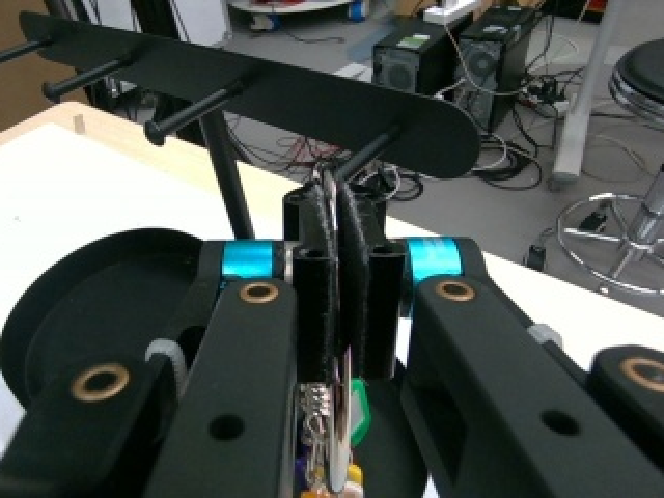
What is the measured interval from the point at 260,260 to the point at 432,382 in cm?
4.0

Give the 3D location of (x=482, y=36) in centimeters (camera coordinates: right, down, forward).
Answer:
(45.9, -65.4, 142.0)

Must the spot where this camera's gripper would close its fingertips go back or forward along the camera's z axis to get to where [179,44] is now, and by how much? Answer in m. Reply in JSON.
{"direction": "forward", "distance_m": 0.060}

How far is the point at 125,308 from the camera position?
12.85 inches

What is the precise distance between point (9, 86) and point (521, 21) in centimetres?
183.7

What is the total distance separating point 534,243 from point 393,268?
118.4 centimetres

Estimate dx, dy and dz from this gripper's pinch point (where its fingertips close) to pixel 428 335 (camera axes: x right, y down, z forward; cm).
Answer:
(1.6, 0.7, -4.0)

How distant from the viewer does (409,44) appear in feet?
4.530

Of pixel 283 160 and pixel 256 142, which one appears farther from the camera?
pixel 256 142

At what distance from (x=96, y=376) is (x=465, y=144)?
11.1 cm

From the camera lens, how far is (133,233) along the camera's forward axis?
0.344 m

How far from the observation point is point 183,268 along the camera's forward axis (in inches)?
13.82

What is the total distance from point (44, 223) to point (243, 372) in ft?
1.463

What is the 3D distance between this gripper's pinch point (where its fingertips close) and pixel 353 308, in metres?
0.022

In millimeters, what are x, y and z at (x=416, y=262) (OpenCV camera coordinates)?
(16, 3, 91)

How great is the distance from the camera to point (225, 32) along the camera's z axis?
2.275 metres

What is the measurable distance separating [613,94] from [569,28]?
5.595ft

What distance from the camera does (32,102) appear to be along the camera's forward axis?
5.568 feet

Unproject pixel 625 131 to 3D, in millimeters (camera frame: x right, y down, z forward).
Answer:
(970, -390, 1574)

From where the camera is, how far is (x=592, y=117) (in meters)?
1.650

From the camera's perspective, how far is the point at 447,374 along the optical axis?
0.222 feet

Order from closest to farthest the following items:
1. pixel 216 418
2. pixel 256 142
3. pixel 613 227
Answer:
1. pixel 216 418
2. pixel 613 227
3. pixel 256 142

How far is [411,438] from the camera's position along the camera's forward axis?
9.73 inches

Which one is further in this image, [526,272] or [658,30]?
[658,30]

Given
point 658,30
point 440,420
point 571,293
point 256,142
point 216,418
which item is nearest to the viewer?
point 216,418

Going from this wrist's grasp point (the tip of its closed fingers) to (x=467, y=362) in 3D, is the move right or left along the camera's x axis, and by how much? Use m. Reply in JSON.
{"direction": "right", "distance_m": 0.019}

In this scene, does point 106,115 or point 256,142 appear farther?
point 256,142
